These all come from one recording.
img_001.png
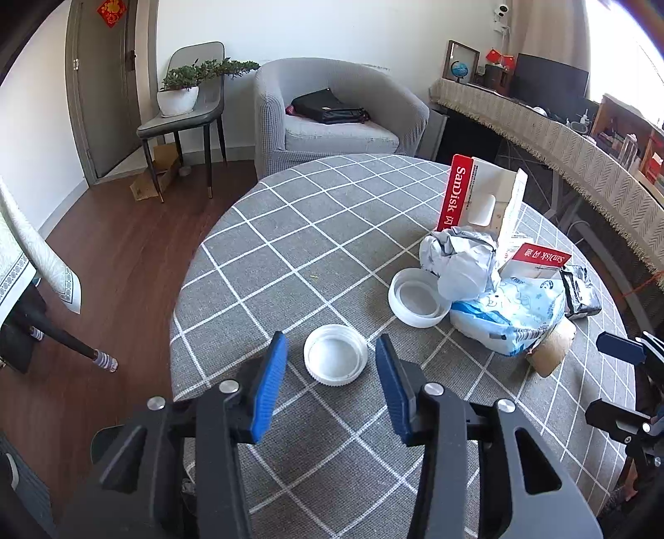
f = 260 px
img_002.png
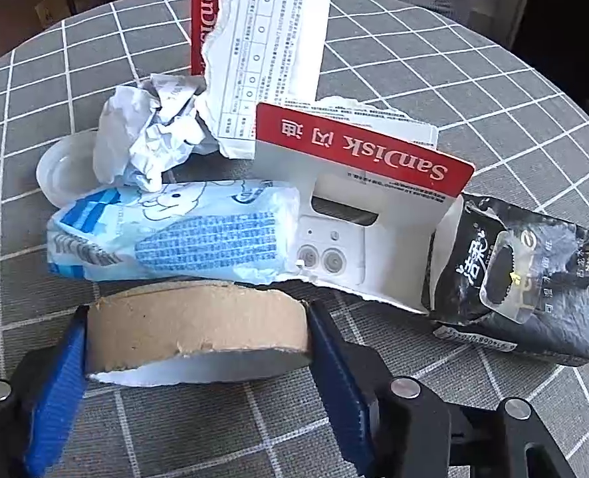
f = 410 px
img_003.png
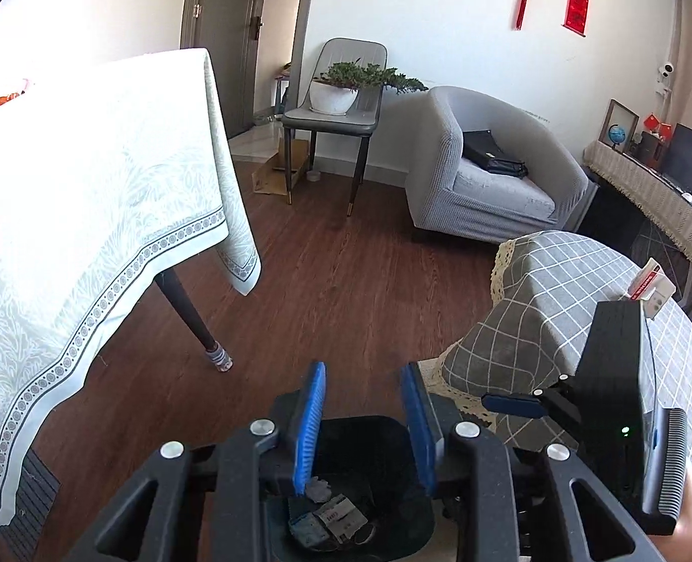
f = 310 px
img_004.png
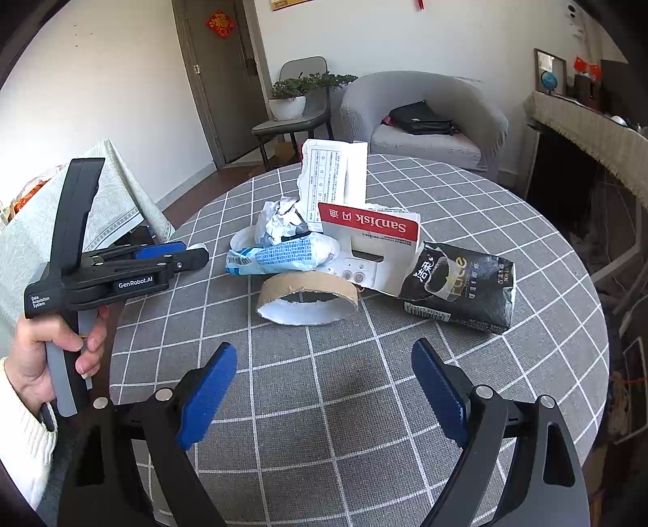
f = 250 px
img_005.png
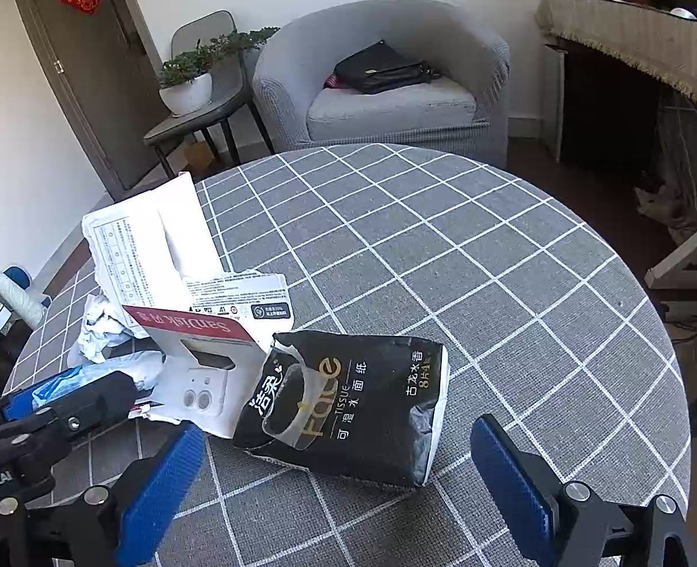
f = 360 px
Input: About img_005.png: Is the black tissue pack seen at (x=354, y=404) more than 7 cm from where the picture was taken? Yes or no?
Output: yes
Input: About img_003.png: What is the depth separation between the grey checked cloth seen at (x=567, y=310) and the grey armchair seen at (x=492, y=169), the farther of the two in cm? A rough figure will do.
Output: 87
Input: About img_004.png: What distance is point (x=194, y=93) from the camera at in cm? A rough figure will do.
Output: 163
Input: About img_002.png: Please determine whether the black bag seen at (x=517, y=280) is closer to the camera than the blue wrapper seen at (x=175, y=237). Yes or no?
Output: no
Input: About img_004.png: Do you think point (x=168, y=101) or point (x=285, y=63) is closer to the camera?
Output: point (x=285, y=63)
